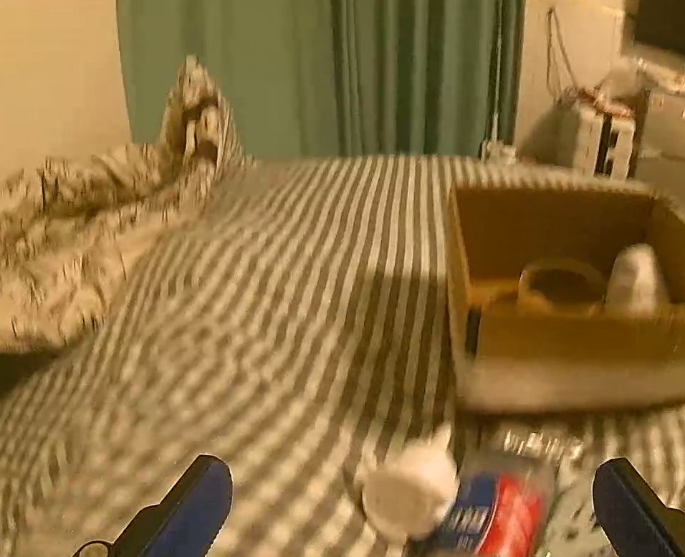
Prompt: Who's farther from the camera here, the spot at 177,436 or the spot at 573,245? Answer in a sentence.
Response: The spot at 573,245 is farther.

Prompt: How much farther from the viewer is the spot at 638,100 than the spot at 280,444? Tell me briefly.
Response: 131.7 cm behind.

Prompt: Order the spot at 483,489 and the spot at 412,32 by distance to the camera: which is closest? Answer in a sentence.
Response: That would be the spot at 483,489.

